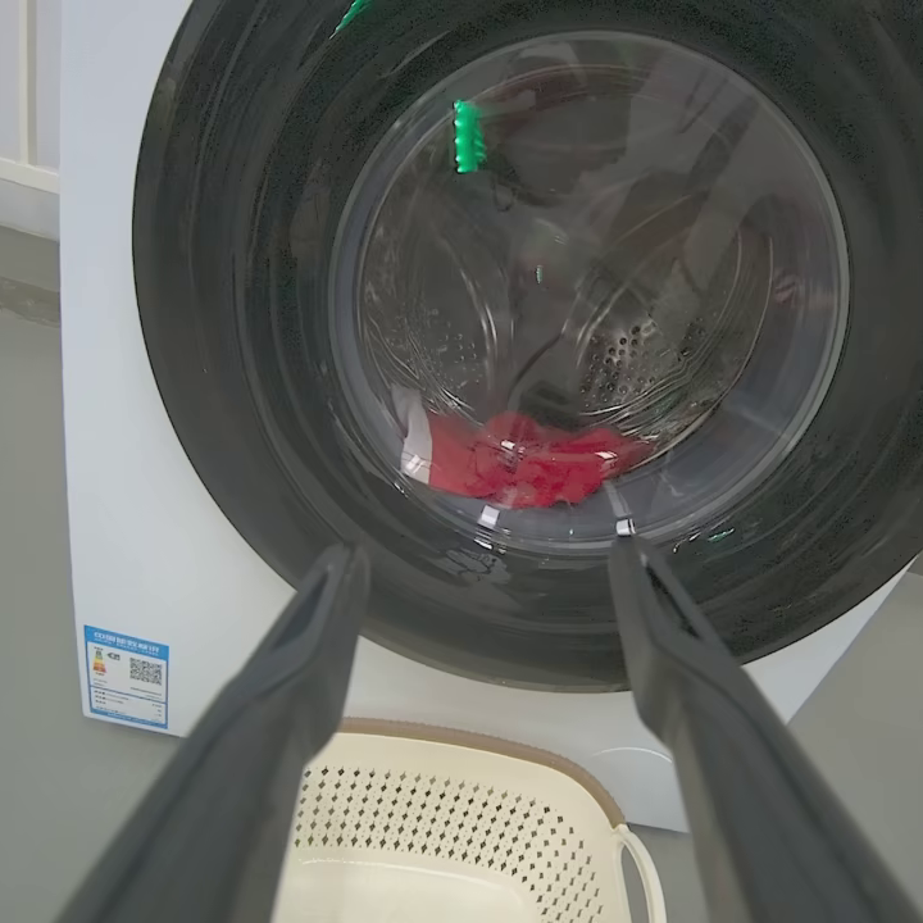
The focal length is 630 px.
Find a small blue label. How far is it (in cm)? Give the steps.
Position in the image: (128, 662)
Endpoints: (86, 676), (168, 679)
Apparent size = √((168 − 86)² + (679 − 676)²) = 82 px
Real size ≈ 6.6 cm
Distance = focal length × real size / apparent size = 630 × 6.6 / 82 = 50.7 cm
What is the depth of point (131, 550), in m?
0.42
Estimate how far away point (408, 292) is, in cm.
37.0
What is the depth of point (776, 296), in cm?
35.8
